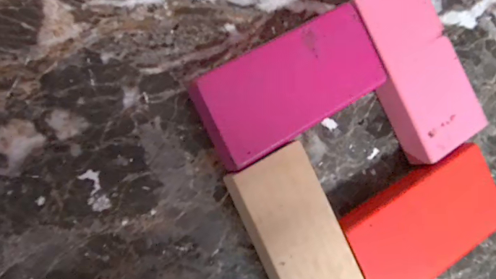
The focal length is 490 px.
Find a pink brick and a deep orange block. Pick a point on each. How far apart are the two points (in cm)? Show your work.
Pink brick: at (274, 92), depth ≈ 15.3 cm
Deep orange block: at (413, 230), depth ≈ 16.3 cm
Gap across the image ≈ 6.3 cm
Depth gap = 16.3 - 15.3 = 1.0 cm
Distance = √(gap across the image² + depth gap²) = √(6.3² + 1.0²) = 6.4 cm
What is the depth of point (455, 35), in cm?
19.6
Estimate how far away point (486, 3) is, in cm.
20.3
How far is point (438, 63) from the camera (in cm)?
17.4
